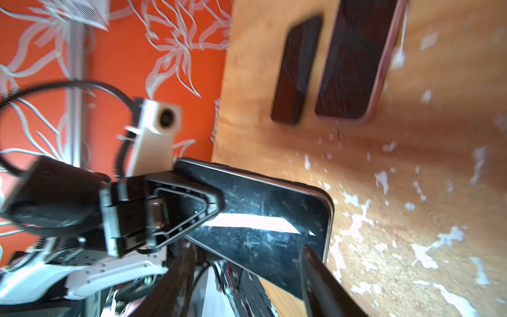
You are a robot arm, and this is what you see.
how far forward must the claw go to be level with the phone @ (368, 20)
Tell me briefly.
=> Something like 156 mm.
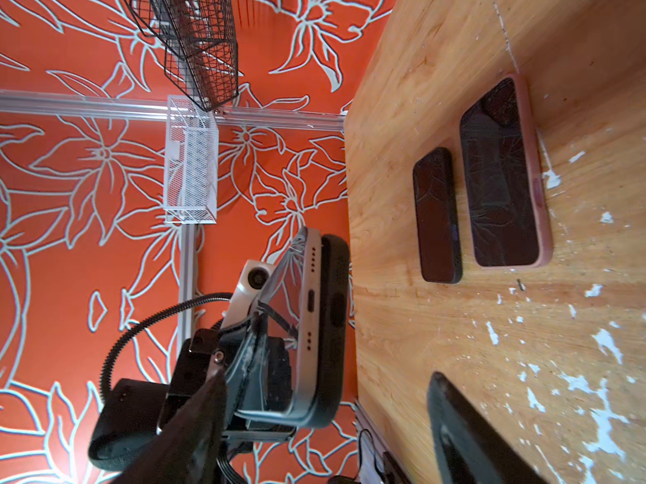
how far forward must the claw go to be level with the small phone @ (440, 263)
Tell me briefly.
=> Something like 215 mm.
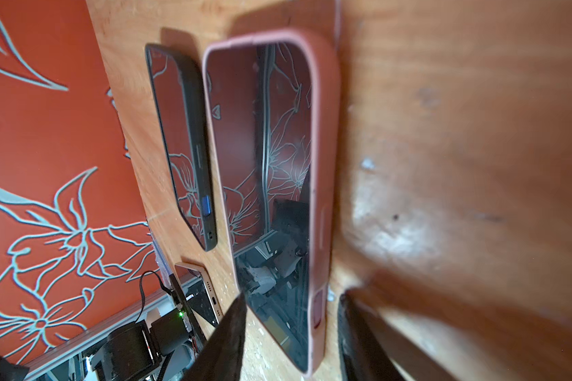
how far forward must the claw go to be level with the dark phone case @ (189, 72)
Tell me briefly.
=> Something like 83 mm.
